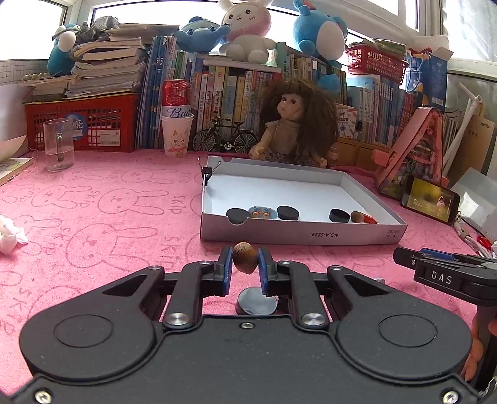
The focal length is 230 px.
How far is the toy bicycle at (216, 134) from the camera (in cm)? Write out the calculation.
True size ~ 15.9 cm
Opposite edges: (195, 134), (255, 136)
Size in the image = sqrt((255 - 195)**2 + (136 - 134)**2) = 60 px
Depth = focal length * true size / size in the image = 230 * 15.9 / 60 = 61.0 cm
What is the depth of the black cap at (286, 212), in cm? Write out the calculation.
True size ~ 3.3 cm
Opposite edges: (277, 212), (299, 213)
Size in the image = sqrt((299 - 277)**2 + (213 - 212)**2) = 22 px
Depth = focal length * true size / size in the image = 230 * 3.3 / 22 = 34.5 cm
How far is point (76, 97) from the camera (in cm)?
42.7
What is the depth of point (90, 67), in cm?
41.5
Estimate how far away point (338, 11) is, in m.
0.589
